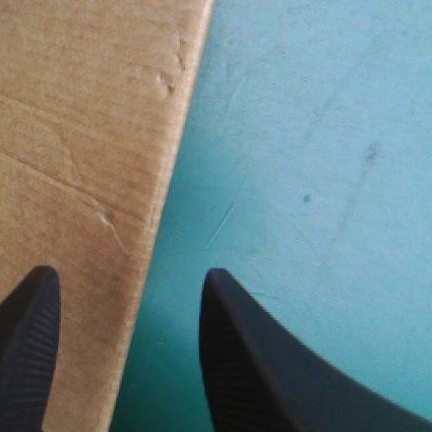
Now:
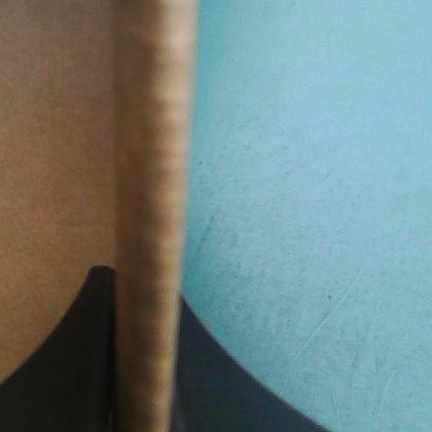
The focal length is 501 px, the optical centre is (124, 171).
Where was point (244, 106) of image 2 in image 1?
out of view
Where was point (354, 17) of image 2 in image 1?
out of view
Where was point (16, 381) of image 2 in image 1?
on the gripper
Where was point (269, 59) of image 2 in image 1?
out of view
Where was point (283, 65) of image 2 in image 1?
out of view
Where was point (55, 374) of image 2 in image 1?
on the gripper
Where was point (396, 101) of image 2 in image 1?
out of view
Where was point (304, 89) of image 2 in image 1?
out of view
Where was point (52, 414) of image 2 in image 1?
on the gripper
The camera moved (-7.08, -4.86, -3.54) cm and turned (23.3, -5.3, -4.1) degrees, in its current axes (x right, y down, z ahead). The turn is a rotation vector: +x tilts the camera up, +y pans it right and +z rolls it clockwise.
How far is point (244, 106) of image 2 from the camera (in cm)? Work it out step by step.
Match in image 1: out of view, so can't triangulate
Estimated depth: about 34.3 cm
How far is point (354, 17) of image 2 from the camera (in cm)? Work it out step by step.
Match in image 1: out of view, so can't triangulate
Estimated depth: about 35.1 cm
